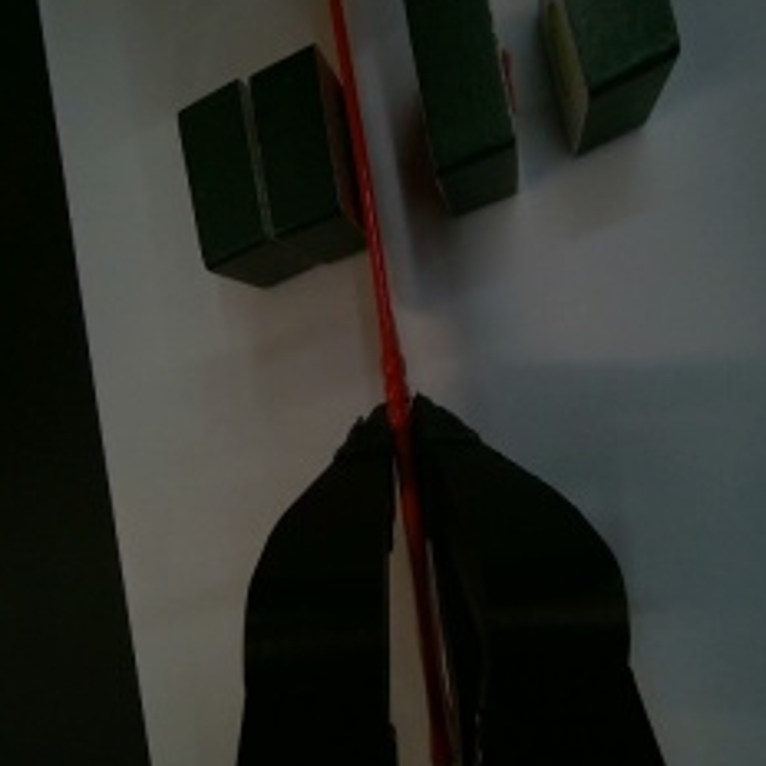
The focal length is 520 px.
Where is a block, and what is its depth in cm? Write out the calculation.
Pixel: (467, 100)
Opposite edges: (420, 96), (501, 82)
Apparent size = √((501 - 420)² + (96 - 82)²) = 82 px
Real size ≈ 2.1 cm
Distance = focal length · real size / apparent size = 520 · 2.1 / 82 = 13.3 cm
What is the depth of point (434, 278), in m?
0.174
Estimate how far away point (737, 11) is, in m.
0.152
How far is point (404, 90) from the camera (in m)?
0.176
